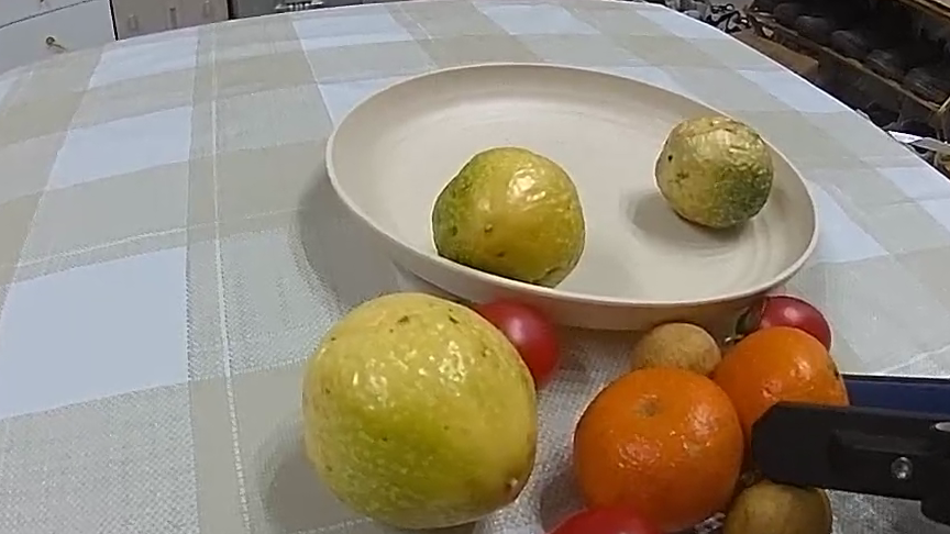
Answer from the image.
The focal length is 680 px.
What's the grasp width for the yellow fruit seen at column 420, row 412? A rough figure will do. Maybe 5 cm.
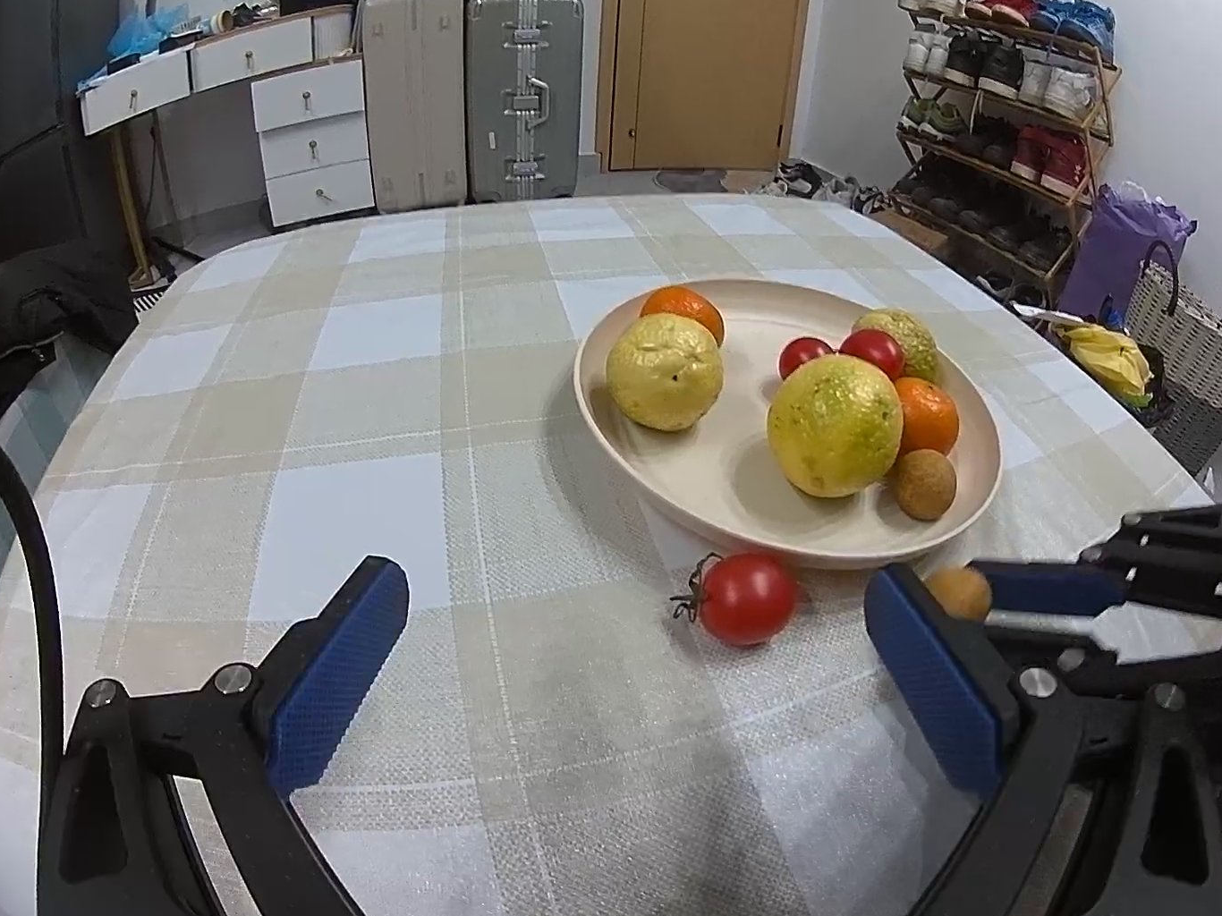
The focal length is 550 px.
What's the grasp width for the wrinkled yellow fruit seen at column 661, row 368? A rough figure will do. Maybe 5 cm.
